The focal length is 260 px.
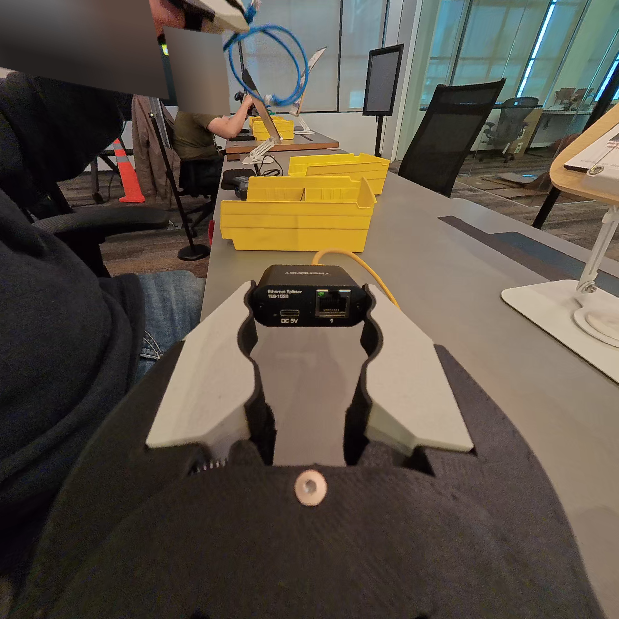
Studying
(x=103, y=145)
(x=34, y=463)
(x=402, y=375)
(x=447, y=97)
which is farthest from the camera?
(x=447, y=97)

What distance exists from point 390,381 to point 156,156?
8.117 feet

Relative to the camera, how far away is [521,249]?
1.767 ft

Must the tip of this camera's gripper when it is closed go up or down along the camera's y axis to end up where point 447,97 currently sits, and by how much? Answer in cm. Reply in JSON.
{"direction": "up", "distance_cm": 101.0}

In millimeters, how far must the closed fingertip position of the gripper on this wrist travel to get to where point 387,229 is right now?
546

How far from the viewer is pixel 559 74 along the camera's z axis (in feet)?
15.344

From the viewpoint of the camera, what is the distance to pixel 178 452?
0.059 metres

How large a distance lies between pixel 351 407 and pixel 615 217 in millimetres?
392

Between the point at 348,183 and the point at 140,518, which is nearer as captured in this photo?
the point at 140,518

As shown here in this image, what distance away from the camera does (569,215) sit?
262.6 cm

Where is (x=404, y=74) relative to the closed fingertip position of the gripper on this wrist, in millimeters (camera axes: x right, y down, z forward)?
(1518, -3737, 4002)

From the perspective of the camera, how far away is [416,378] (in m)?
0.078

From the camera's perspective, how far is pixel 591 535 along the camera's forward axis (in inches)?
7.23

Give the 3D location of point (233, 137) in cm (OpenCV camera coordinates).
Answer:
(-56.6, -127.7, 192.9)

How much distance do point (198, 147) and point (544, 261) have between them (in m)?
2.222

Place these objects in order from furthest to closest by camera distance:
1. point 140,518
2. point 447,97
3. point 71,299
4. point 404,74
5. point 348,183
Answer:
point 404,74 → point 447,97 → point 348,183 → point 71,299 → point 140,518

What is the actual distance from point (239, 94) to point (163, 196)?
99.6 cm

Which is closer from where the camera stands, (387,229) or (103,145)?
(103,145)

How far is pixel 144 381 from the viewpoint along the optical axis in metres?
0.075

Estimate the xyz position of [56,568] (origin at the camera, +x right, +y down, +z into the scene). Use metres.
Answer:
(-0.042, 0.043, 0.043)

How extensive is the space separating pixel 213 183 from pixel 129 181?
5.387 feet

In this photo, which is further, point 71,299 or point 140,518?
point 71,299

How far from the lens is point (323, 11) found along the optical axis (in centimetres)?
380.8

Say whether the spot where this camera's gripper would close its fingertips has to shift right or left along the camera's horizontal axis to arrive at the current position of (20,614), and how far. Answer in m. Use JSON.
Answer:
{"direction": "left", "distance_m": 0.043}

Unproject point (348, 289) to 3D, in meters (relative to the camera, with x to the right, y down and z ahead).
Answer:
(0.018, -0.009, 0.119)

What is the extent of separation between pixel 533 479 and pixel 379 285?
15.65 inches

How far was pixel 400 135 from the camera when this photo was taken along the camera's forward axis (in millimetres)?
4692
